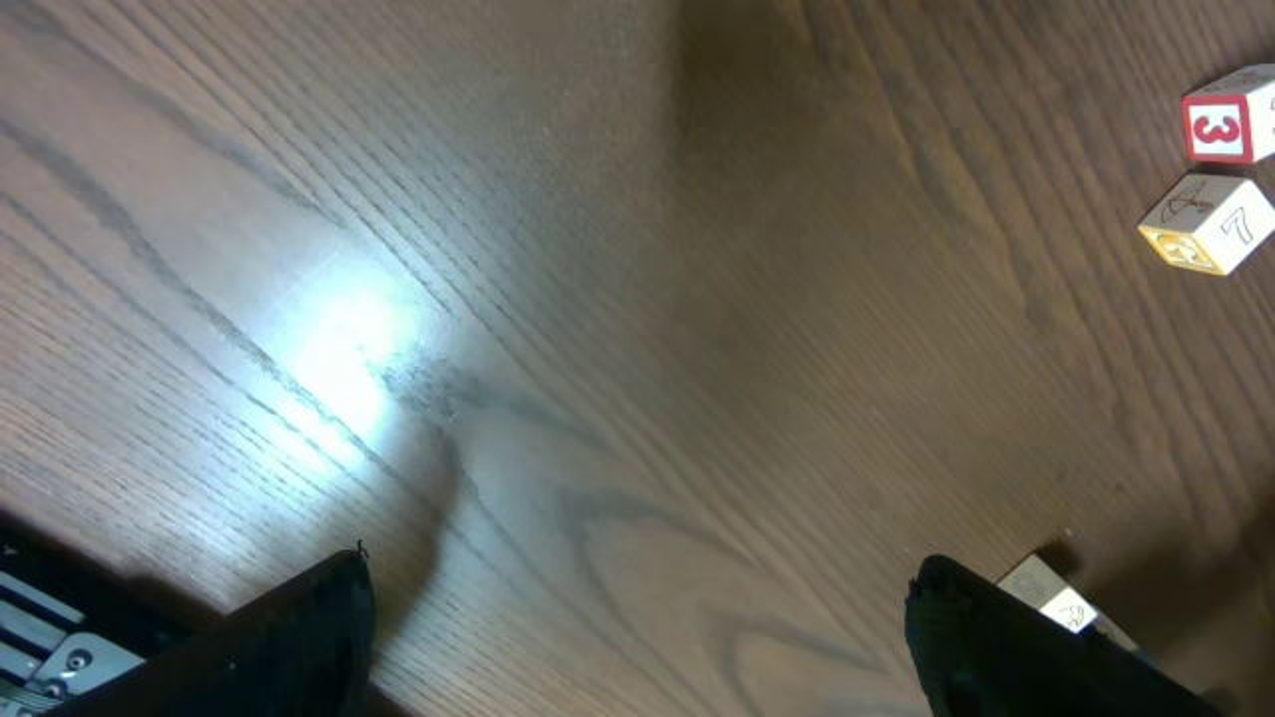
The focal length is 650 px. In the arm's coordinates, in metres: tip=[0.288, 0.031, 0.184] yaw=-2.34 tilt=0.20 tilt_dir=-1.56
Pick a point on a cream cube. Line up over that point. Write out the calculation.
Cream cube: at (1228, 108)
Going straight down, the gripper lands at: (577, 297)
Offset right in the image ≈ 0.268 m
Offset up in the image ≈ 0.080 m
Image right, in the arm's axes = (cos(yaw), sin(yaw)) = (cos(-2.34), sin(-2.34)) = (-0.696, -0.718)
Image up, in the arm's axes = (-sin(yaw), cos(yaw)) = (0.718, -0.696)
Move = offset right · image right + offset up · image up = 0.268 · (-0.696, -0.718) + 0.080 · (0.718, -0.696) = (-0.129, -0.248) m
New position = tip + move = (0.288, 0.031) + (-0.129, -0.248) = (0.159, -0.217) m
Distance to move = √((-0.129)² + (-0.248)²) = 0.280 m
Already lined up (within 0.02 m)? 0.280 ≥ 0.02, so no
